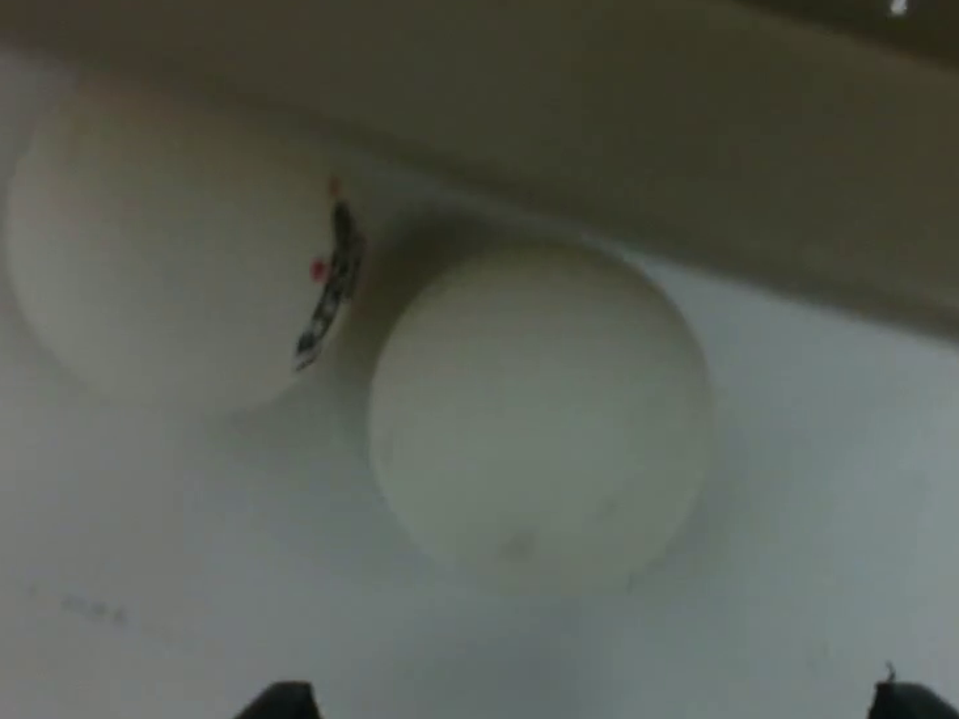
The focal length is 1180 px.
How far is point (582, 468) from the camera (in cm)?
12.9
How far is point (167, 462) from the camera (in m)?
0.159
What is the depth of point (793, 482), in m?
0.155
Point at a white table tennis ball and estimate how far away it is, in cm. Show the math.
Position in the image: (185, 241)
Opposite edges: (8, 213), (348, 300)
Apparent size = √((348 − 8)² + (300 − 213)²) = 351 px
Real size ≈ 3.7 cm
Distance from the camera = focal length × real size / apparent size = 1180 × 3.7 / 351 = 12.4 cm
